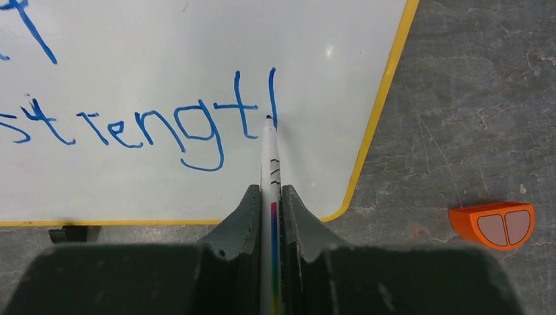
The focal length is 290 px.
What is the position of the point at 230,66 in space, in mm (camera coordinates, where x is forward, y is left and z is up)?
(156, 25, 49)

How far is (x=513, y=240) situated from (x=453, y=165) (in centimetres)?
8.4

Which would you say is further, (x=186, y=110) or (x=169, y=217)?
(x=169, y=217)

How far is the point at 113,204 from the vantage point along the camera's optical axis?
0.764 ft

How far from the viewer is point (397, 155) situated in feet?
0.98

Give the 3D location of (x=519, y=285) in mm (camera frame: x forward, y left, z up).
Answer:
(294, -246, -131)

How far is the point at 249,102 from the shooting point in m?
0.17

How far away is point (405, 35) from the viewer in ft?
0.48

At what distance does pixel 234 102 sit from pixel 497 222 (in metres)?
0.26

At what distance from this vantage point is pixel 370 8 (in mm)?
139

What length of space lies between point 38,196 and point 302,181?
0.21 meters

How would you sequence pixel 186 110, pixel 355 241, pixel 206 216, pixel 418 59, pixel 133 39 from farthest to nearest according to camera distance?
1. pixel 418 59
2. pixel 355 241
3. pixel 206 216
4. pixel 186 110
5. pixel 133 39

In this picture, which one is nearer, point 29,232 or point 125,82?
point 125,82

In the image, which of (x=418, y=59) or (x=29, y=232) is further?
(x=418, y=59)

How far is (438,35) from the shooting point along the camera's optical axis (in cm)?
31.3

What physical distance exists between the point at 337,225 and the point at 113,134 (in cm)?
21.0

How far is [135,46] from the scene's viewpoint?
147 millimetres

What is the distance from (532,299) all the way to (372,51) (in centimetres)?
32.1

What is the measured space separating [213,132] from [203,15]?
7.2 centimetres

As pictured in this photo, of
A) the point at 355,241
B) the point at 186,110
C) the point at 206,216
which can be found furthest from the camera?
the point at 355,241

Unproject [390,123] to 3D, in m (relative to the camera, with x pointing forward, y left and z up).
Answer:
(0.300, -0.117, 0.035)

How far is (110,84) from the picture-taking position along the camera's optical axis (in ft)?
0.53

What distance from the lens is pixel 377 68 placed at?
6.30 inches
